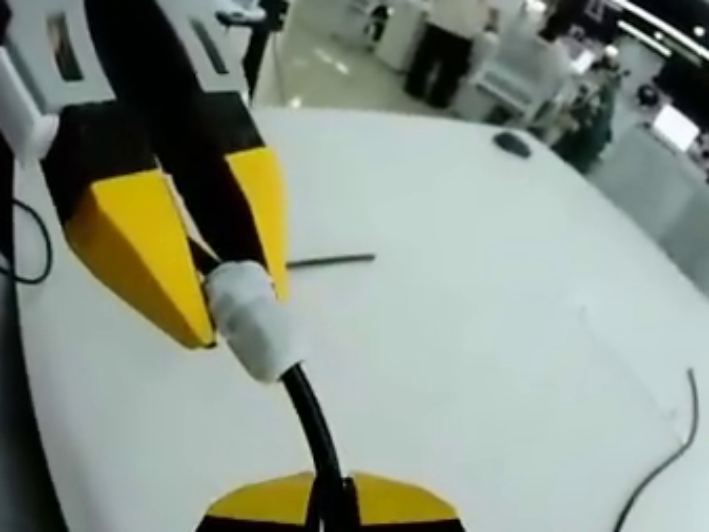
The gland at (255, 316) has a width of 0.019 meters.
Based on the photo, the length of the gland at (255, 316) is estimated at 0.033 meters.
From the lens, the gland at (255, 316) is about 0.112 meters away.
